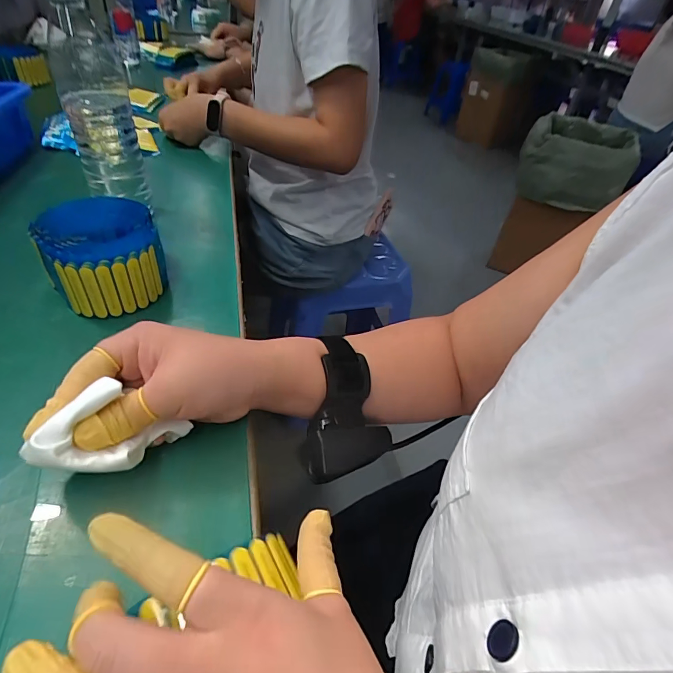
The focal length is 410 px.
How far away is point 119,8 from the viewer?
972 millimetres

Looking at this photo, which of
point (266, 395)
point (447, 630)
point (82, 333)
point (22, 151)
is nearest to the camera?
point (447, 630)

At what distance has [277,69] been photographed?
0.61 m

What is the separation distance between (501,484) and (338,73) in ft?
1.84

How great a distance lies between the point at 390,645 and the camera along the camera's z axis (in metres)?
0.32

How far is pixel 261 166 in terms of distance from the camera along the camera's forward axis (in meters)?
0.73

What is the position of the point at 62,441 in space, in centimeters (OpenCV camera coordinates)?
(-13.8, 5.3, 20.3)

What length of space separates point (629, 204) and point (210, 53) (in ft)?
4.38

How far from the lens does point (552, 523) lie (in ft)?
0.56

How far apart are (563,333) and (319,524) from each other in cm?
16.1

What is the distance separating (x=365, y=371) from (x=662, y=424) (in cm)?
17.6

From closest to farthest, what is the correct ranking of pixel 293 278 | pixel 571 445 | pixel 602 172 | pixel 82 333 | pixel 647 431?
1. pixel 647 431
2. pixel 571 445
3. pixel 82 333
4. pixel 293 278
5. pixel 602 172

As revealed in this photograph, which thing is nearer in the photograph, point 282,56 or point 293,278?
point 282,56

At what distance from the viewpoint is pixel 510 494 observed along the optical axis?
188 millimetres

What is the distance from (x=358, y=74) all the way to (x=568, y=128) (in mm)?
1448

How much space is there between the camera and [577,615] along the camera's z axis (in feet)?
0.49

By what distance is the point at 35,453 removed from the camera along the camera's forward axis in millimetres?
198

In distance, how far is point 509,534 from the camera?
182 millimetres

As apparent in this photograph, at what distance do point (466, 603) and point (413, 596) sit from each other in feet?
0.33

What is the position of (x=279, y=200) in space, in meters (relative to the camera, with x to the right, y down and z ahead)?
(-0.106, -0.251, 0.737)

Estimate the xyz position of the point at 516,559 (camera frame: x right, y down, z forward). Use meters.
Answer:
(0.075, 0.093, 0.175)

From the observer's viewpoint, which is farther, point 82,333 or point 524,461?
point 82,333

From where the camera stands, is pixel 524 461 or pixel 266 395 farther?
pixel 266 395
